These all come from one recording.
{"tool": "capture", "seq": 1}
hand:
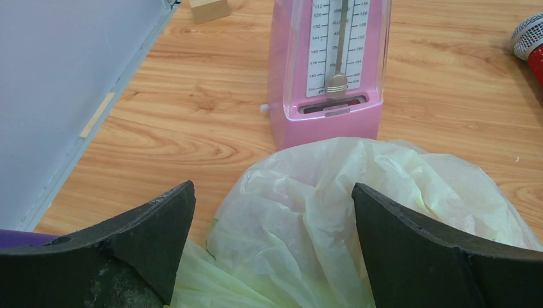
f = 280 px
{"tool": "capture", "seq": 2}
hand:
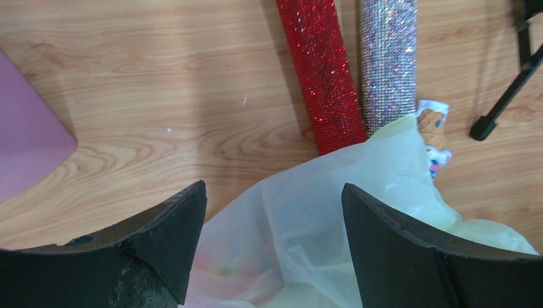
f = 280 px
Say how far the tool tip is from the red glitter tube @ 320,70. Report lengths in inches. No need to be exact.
4 inches
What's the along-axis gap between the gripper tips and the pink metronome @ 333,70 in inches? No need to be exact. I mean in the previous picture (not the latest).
4 inches
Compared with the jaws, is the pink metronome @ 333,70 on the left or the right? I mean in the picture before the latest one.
right
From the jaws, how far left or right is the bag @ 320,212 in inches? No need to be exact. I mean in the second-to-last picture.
right by 1 inch
